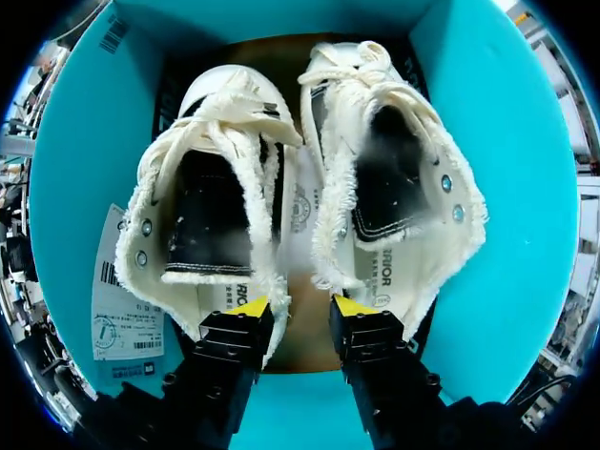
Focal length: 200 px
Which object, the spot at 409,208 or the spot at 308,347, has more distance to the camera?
The spot at 308,347, I'd say.
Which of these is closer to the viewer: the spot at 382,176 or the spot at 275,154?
Should be the spot at 382,176.
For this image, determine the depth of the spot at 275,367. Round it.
0.19 meters from the camera.
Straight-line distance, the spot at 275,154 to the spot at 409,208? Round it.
Roughly 0.08 meters in a straight line.
